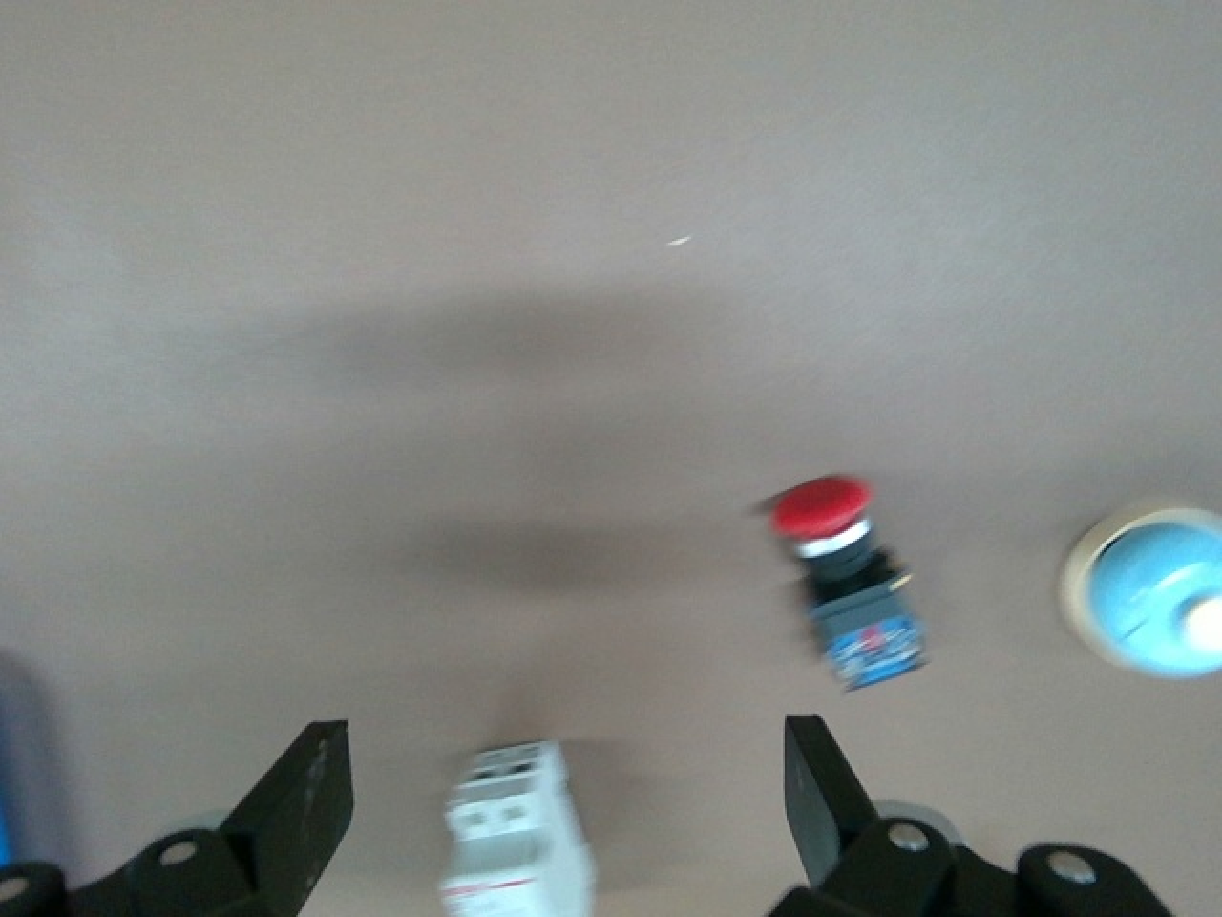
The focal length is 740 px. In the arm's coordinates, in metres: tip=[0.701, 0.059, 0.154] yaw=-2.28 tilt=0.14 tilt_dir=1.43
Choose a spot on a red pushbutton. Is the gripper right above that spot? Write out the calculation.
Red pushbutton: pixel (850, 575)
Where the gripper would land: (629, 531)
Gap right in the picture ≈ 0.087 m
Gap up in the picture ≈ -0.008 m
Picture right, in the arm's axes = (cos(yaw), sin(yaw)) = (cos(-2.28), sin(-2.28)) = (-0.651, -0.759)
Picture up, in the arm's axes = (-sin(yaw), cos(yaw)) = (0.759, -0.651)
Move = gap right × picture right + gap up × picture up = 0.087 × (-0.651, -0.759) + (-0.008) × (0.759, -0.651) = (-0.063, -0.061) m
Goal = tip + move = (0.701, 0.059) + (-0.063, -0.061) = (0.638, -0.002) m
Length of the move = √((-0.063)² + (-0.061)²) = 0.088 m
Lined up (within 0.02 m)? 0.088 ≥ 0.02, so no
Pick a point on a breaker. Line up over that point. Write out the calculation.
Breaker: pixel (512, 828)
Where the gripper would land: (629, 531)
Gap right in the picture ≈ -0.045 m
Gap up in the picture ≈ -0.115 m
Picture right, in the arm's axes = (cos(yaw), sin(yaw)) = (cos(-2.28), sin(-2.28)) = (-0.651, -0.759)
Picture up, in the arm's axes = (-sin(yaw), cos(yaw)) = (0.759, -0.651)
Move = gap right × picture right + gap up × picture up = -0.045 × (-0.651, -0.759) + (-0.115) × (0.759, -0.651) = (-0.058, 0.109) m
Goal = tip + move = (0.701, 0.059) + (-0.058, 0.109) = (0.643, 0.168) m
Length of the move = √((-0.058)² + 0.109²) = 0.123 m
Lined up already (within 0.02 m)? 0.123 ≥ 0.02, so no
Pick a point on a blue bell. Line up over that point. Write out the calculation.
Blue bell: pixel (1150, 595)
Where the gripper would land: (629, 531)
Gap right in the picture ≈ 0.194 m
Gap up in the picture ≈ -0.011 m
Picture right, in the arm's axes = (cos(yaw), sin(yaw)) = (cos(-2.28), sin(-2.28)) = (-0.651, -0.759)
Picture up, in the arm's axes = (-sin(yaw), cos(yaw)) = (0.759, -0.651)
Move = gap right × picture right + gap up × picture up = 0.194 × (-0.651, -0.759) + (-0.011) × (0.759, -0.651) = (-0.135, -0.140) m
Goal = tip + move = (0.701, 0.059) + (-0.135, -0.140) = (0.566, -0.081) m
Length of the move = √((-0.135)² + (-0.140)²) = 0.194 m
Lined up already (within 0.02 m)? 0.194 ≥ 0.02, so no
